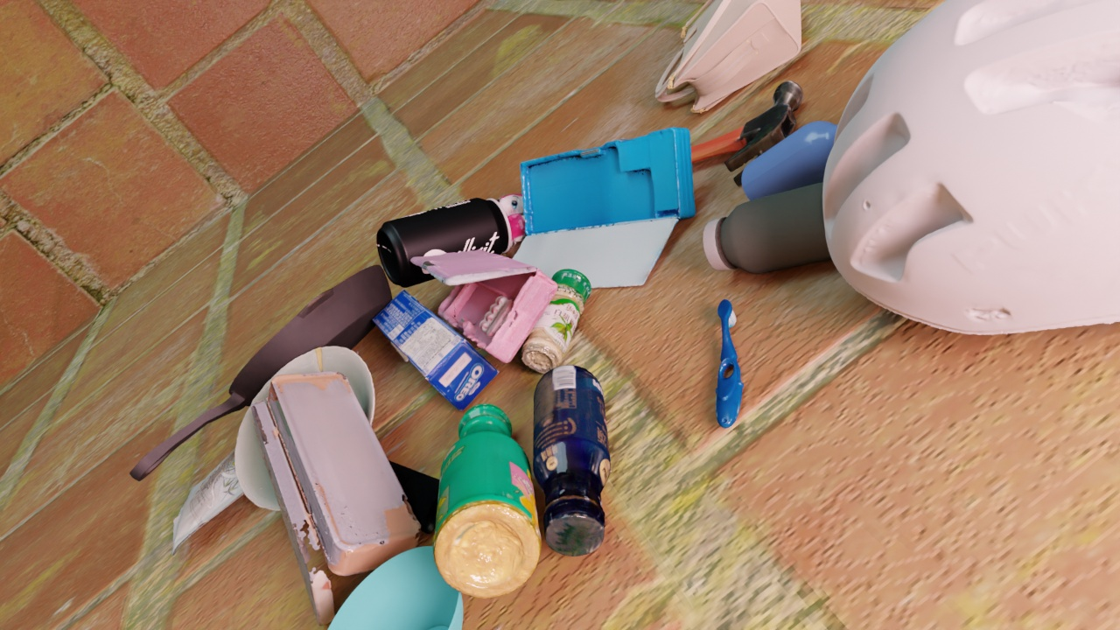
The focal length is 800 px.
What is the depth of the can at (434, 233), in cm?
96.1
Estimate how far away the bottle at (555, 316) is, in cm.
75.8
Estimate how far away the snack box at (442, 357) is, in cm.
85.9
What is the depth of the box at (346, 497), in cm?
69.6
